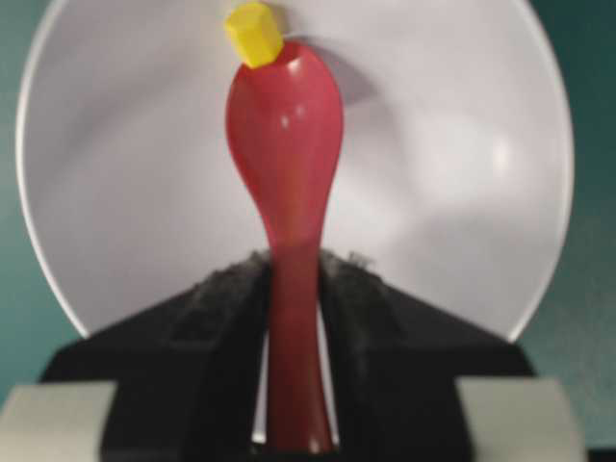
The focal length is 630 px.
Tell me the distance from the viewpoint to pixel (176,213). The z-distance from the camera to pixel (176,213) is 214 millimetres.
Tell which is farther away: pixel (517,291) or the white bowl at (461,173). Between pixel (517,291) and the white bowl at (461,173), the one lying at greater depth is the white bowl at (461,173).
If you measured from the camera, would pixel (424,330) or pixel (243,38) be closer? Comparing pixel (424,330) with pixel (243,38), the nearer to the camera is pixel (424,330).
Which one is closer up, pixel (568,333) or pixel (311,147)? Looking at pixel (568,333) and pixel (311,147), the camera sits closer to pixel (311,147).
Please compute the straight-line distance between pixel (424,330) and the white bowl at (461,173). Measured in 3D, the distance from pixel (424,330) to the white bowl at (461,173) is 108 millimetres.
